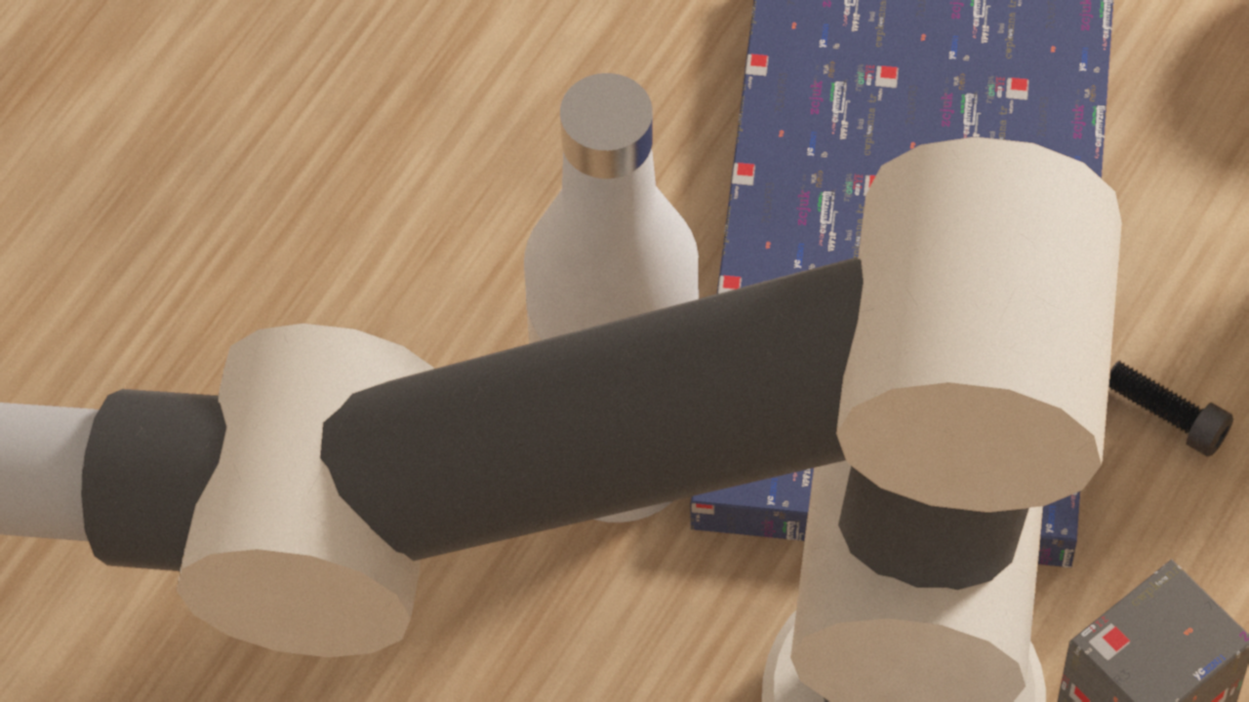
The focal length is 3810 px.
Prompt: Say how far pixel (903, 675) is from the bolt at (1174, 409). Reply in plain English.
Response: Close to 0.23 m.

Prompt: So how far away from us is the bolt at (1174, 409) in this picture? Reply in plain English.
Response: 1.42 m.

Prompt: How much distance separates the camera from pixel (138, 150)? Reply in plain English.
Response: Looks like 1.50 m.

Prompt: Of the two, pixel (546, 457) and pixel (1085, 3), which is closest to the camera? Reply in plain English.
Response: It's pixel (546, 457).

